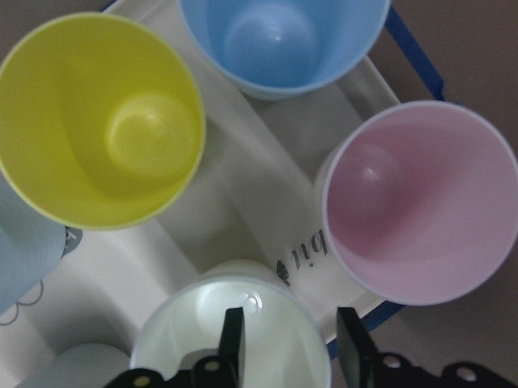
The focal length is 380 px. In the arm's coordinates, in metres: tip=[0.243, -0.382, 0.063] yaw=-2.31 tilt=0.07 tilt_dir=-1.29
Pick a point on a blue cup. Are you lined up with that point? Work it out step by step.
Blue cup: at (281, 48)
Spot straight below the gripper: (279, 287)
Error right in the image ≈ 0.004 m
Error up in the image ≈ 0.137 m
Image right, in the arm's axes = (cos(yaw), sin(yaw)) = (cos(-2.31), sin(-2.31)) = (-0.674, -0.739)
Image up, in the arm's axes = (-sin(yaw), cos(yaw)) = (0.739, -0.674)
Move = error right × image right + error up × image up = 0.004 × (-0.674, -0.739) + 0.137 × (0.739, -0.674) = (0.099, -0.095) m
New position = tip + move = (0.243, -0.382) + (0.099, -0.095) = (0.342, -0.477) m
Length of the move = √(0.099² + (-0.095)²) = 0.137 m
Lined up (within 0.02 m)? 0.137 ≥ 0.02, so no
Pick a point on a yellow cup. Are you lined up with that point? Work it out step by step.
Yellow cup: at (103, 115)
Spot straight below the gripper: (279, 287)
Error right in the image ≈ -0.093 m
Error up in the image ≈ 0.101 m
Image right, in the arm's axes = (cos(yaw), sin(yaw)) = (cos(-2.31), sin(-2.31)) = (-0.674, -0.739)
Image up, in the arm's axes = (-sin(yaw), cos(yaw)) = (0.739, -0.674)
Move = error right × image right + error up × image up = -0.093 × (-0.674, -0.739) + 0.101 × (0.739, -0.674) = (0.137, 0.001) m
New position = tip + move = (0.243, -0.382) + (0.137, 0.001) = (0.380, -0.381) m
Length of the move = √(0.137² + 0.001²) = 0.137 m
Lined up (within 0.02 m)? 0.137 ≥ 0.02, so no
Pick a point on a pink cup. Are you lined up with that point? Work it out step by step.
Pink cup: at (419, 201)
Spot straight below the gripper: (279, 287)
Error right in the image ≈ 0.072 m
Error up in the image ≈ 0.050 m
Image right, in the arm's axes = (cos(yaw), sin(yaw)) = (cos(-2.31), sin(-2.31)) = (-0.674, -0.739)
Image up, in the arm's axes = (-sin(yaw), cos(yaw)) = (0.739, -0.674)
Move = error right × image right + error up × image up = 0.072 × (-0.674, -0.739) + 0.050 × (0.739, -0.674) = (-0.012, -0.087) m
New position = tip + move = (0.243, -0.382) + (-0.012, -0.087) = (0.231, -0.469) m
Length of the move = √((-0.012)² + (-0.087)²) = 0.088 m
Lined up (within 0.02 m)? 0.088 ≥ 0.02, so no
